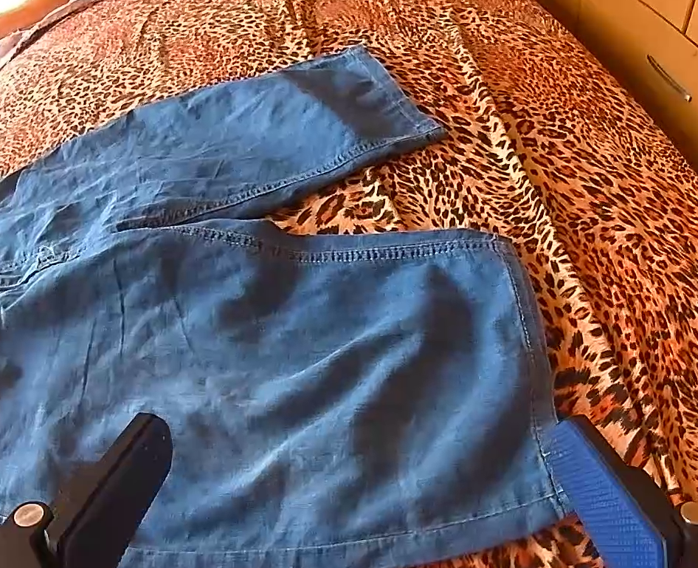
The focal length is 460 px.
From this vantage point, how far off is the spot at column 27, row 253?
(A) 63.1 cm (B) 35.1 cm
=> B
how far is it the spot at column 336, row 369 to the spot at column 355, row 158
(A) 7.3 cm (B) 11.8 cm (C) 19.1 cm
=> C
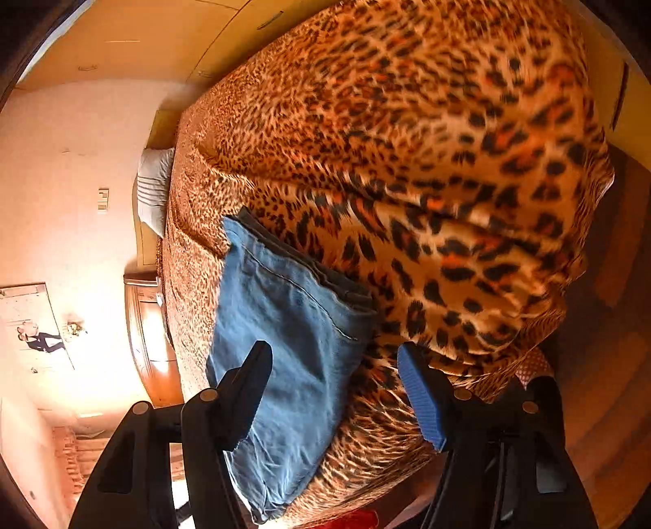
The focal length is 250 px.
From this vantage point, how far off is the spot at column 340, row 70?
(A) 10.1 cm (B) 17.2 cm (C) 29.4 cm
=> B
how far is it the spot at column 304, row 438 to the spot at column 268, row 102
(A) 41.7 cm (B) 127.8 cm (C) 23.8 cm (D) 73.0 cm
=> A
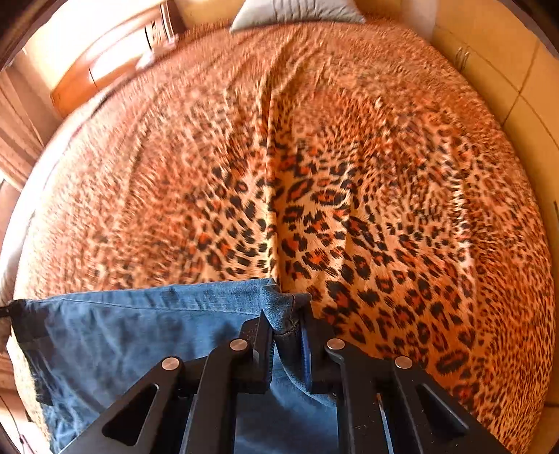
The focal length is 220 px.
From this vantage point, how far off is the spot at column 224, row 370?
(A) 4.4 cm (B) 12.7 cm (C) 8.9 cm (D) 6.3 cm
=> D
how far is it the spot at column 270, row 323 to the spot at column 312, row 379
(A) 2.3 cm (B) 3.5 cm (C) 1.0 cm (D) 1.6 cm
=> B
